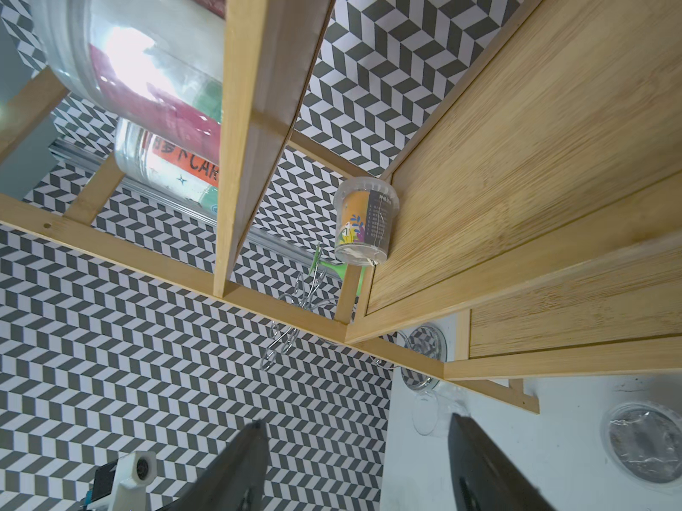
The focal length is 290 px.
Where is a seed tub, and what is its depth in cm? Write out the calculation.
Location: (365, 221)
Edges: (336, 221), (392, 221)
Apparent size = 392 − 336 = 56 px
Actual size ≈ 5.3 cm
Depth = focal length × actual size ÷ apparent size = 290 × 5.3 ÷ 56 = 27.4 cm
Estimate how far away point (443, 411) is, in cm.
50.7
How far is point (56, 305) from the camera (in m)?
0.581
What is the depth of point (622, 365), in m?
0.191
